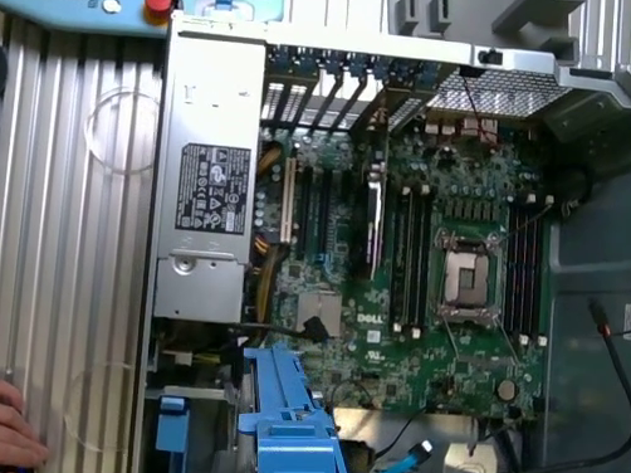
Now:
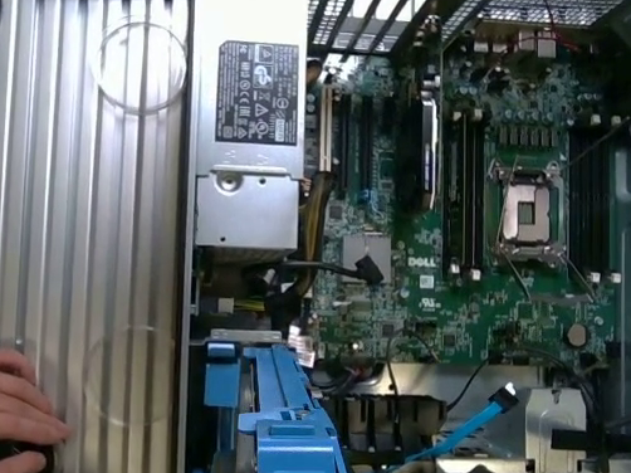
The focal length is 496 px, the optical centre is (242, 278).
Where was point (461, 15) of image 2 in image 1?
[405, 111]
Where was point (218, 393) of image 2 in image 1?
[168, 439]
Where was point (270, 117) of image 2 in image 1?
[223, 210]
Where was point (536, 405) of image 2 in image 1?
[453, 457]
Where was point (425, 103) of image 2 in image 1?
[371, 186]
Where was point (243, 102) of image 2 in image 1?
[200, 196]
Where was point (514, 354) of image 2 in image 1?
[449, 404]
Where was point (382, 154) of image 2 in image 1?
[339, 220]
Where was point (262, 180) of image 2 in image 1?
[212, 263]
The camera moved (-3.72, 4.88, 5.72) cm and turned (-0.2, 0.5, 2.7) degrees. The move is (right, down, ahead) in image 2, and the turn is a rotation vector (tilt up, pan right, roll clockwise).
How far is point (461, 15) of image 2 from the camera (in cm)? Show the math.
Same point in image 1: (405, 111)
Lens distortion: small
Corrected for the turn = (405, 111) rotated by (0.2, -0.5, -2.7) degrees = (392, 102)
Disparity in y = 102 - 15 = 87 px
Pixels from centre = 102 - 278 = -176 px
Depth = (focal length * move down - pixels from centre * move ahead) / disparity = (496 * 4.88 - (-176) * 5.72) / 87 = (2420.48 - (-1006.72)) / 87 = 3427.2 / 87 = 39.4 cm
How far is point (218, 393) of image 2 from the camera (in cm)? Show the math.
Same point in image 1: (168, 439)
Lens distortion: small
Corrected for the turn = (168, 439) rotated by (0.2, -0.5, -2.7) degrees = (171, 441)
Disparity in y = 441 - 393 = 48 px
Pixels from centre = 441 - 278 = 163 px
Depth = (focal length * move down - pixels from centre * move ahead) / disparity = (496 * 4.88 - 163 * 5.72) / 48 = (2420.48 - 932.36) / 48 = 1488.12 / 48 = 31.0 cm
